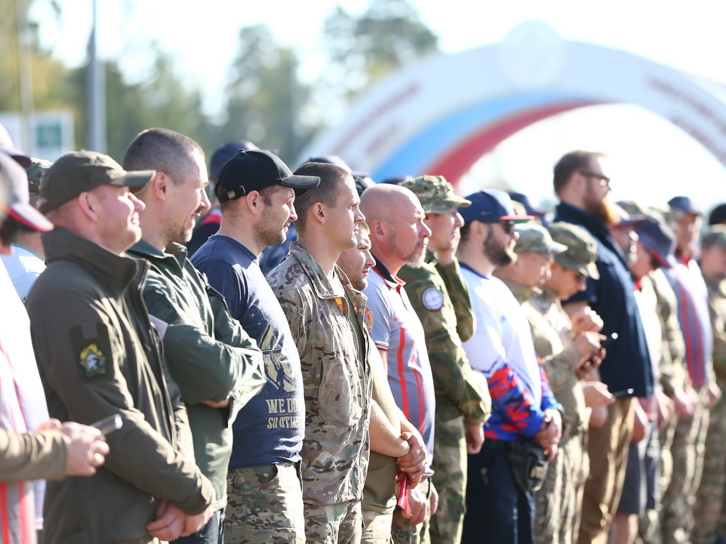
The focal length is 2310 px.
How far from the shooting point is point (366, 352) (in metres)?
8.43

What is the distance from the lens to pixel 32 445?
5.41 meters

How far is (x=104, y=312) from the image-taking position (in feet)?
20.4

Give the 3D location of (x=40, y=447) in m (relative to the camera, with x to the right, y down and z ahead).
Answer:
(-0.76, 0.41, 5.44)

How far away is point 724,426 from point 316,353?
9.74 meters

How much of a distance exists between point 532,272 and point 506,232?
785 mm

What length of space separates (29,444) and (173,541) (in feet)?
4.85

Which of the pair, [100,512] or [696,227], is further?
[696,227]

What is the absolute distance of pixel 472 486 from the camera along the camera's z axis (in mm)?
10839

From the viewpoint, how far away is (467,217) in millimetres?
11231

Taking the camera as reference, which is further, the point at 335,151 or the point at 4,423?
the point at 335,151

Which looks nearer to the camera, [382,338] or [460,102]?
[382,338]

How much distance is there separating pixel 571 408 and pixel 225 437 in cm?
514

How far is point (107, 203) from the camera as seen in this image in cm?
649

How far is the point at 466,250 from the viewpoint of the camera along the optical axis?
36.8 ft

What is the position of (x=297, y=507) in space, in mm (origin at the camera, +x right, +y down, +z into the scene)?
(-212, 759, 7431)

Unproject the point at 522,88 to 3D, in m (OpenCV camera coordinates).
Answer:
(3.17, -3.66, 46.01)

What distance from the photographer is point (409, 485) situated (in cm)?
904

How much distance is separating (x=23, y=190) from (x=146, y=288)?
860 millimetres

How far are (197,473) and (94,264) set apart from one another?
639mm

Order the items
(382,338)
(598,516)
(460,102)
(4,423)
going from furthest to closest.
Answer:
(460,102) > (598,516) > (382,338) > (4,423)

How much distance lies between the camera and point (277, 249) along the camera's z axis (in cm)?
1120

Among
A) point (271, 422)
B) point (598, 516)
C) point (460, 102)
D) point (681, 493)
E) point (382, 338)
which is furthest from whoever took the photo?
point (460, 102)
